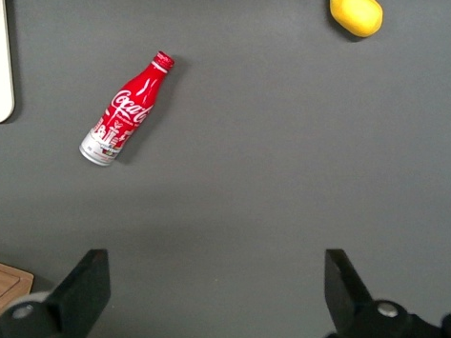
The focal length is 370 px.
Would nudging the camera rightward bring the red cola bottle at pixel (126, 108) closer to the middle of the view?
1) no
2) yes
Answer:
1) no
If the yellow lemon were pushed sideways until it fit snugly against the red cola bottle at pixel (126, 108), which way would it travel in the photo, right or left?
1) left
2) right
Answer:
1) left
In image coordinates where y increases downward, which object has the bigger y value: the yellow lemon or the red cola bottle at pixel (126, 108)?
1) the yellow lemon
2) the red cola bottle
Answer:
2) the red cola bottle
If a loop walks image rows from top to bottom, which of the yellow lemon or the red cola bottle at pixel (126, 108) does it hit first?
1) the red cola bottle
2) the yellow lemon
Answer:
2) the yellow lemon
